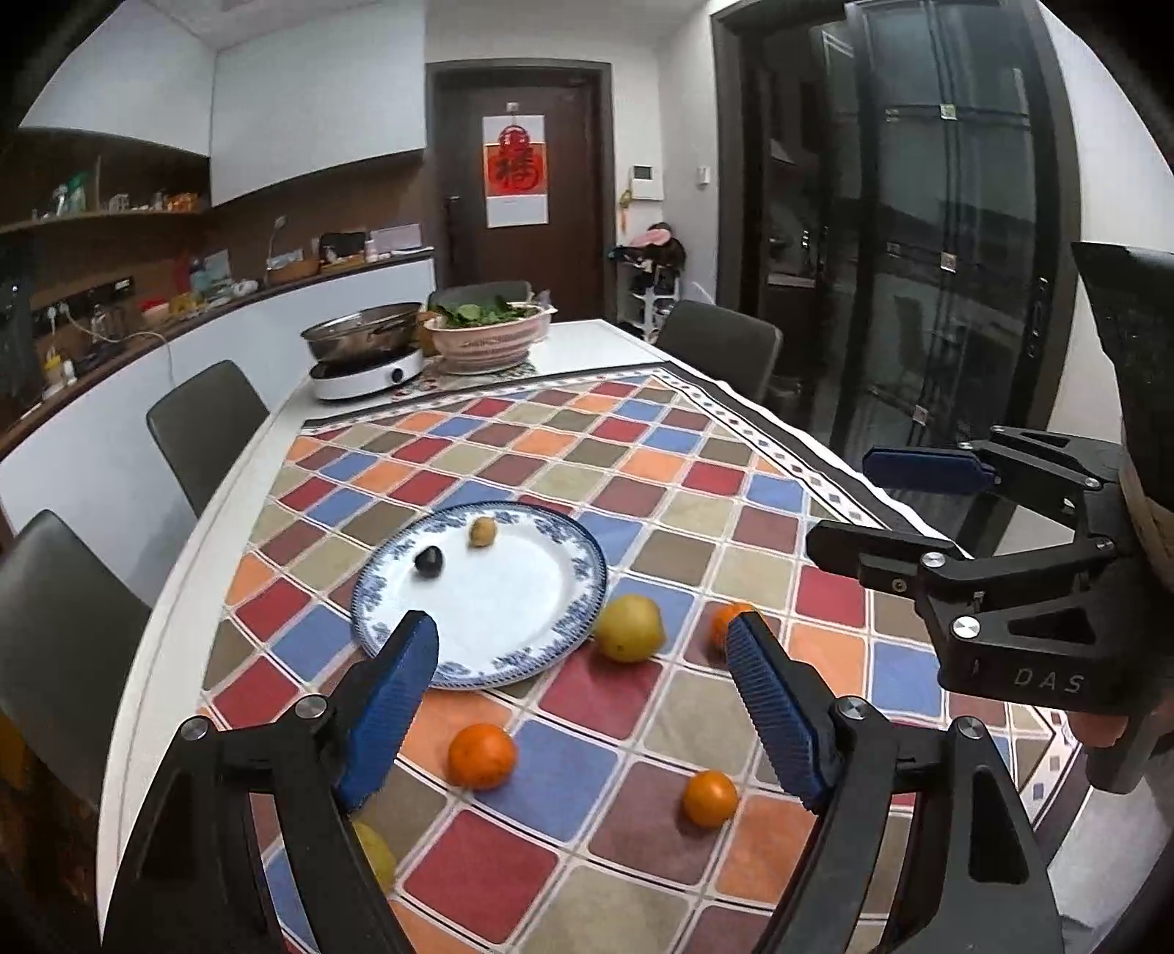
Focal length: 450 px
Which would hide a larger part of the camera image when carried close to the lens, the yellow pear at (x=629, y=630) or the blue-rimmed white plate at (x=511, y=604)? -> the blue-rimmed white plate
If someone subtracted the length of the blue-rimmed white plate at (x=511, y=604) from the length of the orange at (x=483, y=753) and got a negative number, did they make an error? -> no
